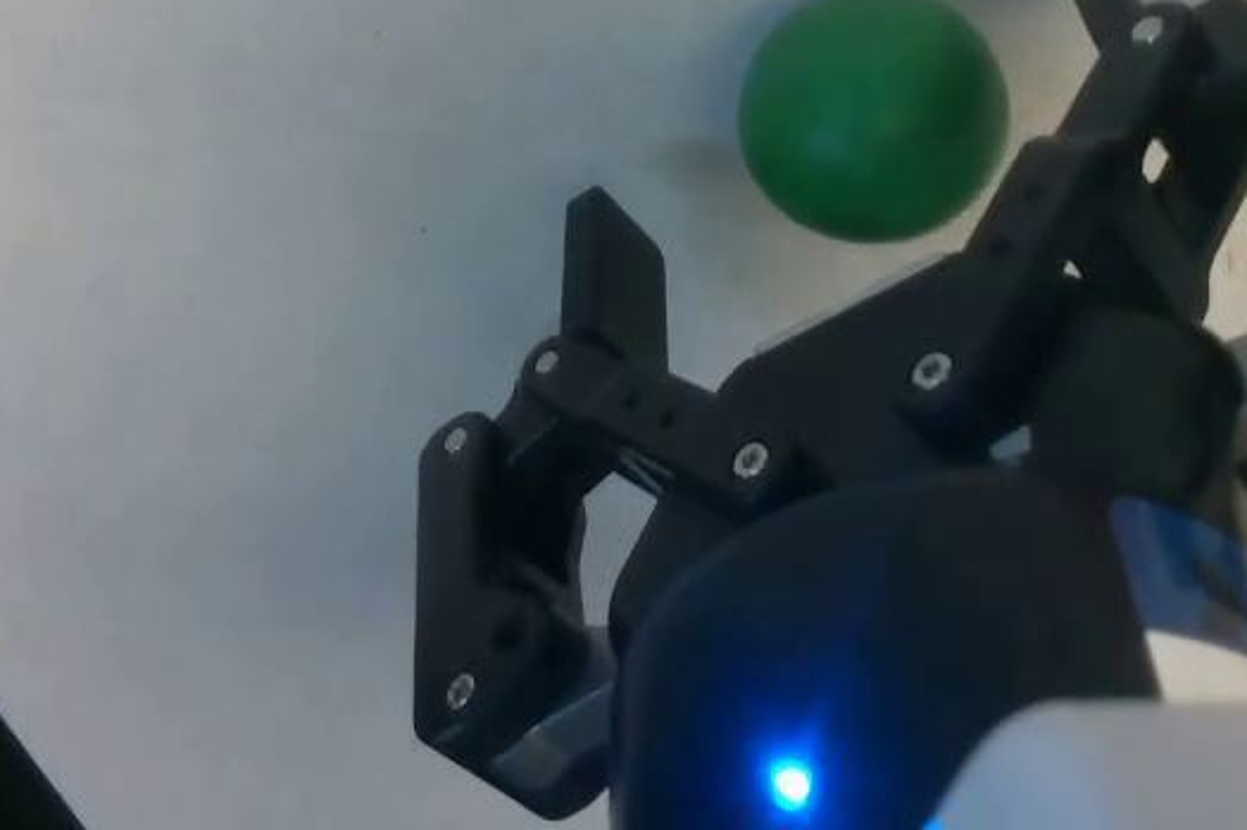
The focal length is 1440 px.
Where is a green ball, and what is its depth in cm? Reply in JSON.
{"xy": [876, 115], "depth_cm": 22.1}
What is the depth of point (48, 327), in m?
0.324
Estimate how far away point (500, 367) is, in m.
0.320
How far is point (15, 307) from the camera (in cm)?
32.1
